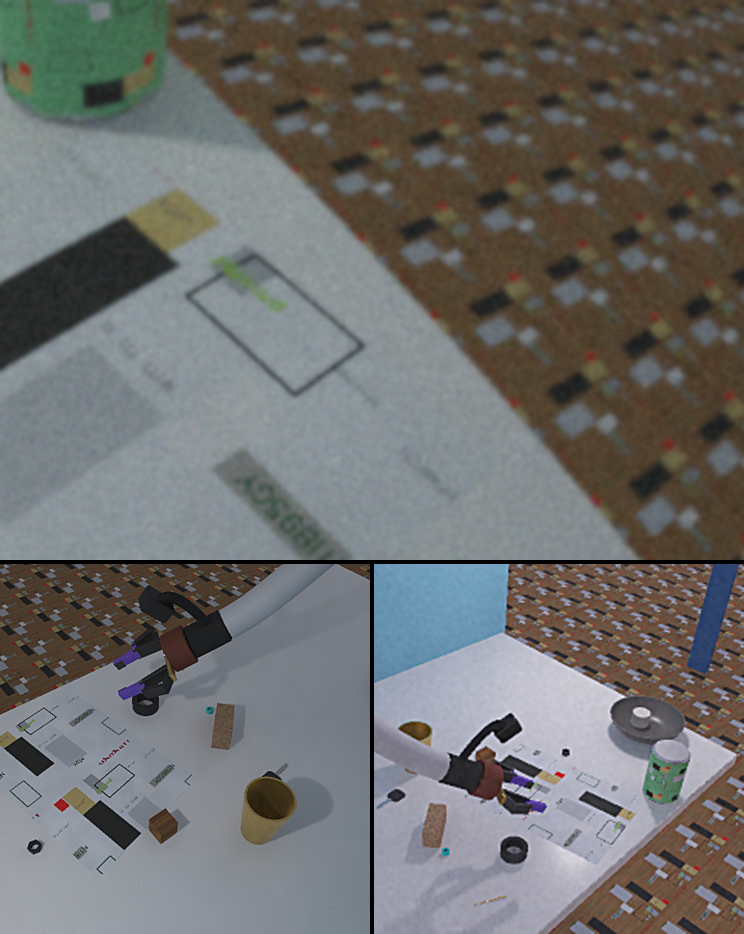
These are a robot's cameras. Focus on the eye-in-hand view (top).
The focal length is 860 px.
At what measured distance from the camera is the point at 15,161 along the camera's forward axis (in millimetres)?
323

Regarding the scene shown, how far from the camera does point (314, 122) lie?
193.7 cm

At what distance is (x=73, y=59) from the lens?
32.0cm

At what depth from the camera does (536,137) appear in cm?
208.6

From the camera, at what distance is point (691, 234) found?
6.462ft

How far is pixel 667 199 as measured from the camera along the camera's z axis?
2043 mm

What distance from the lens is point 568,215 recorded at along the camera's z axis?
1899mm
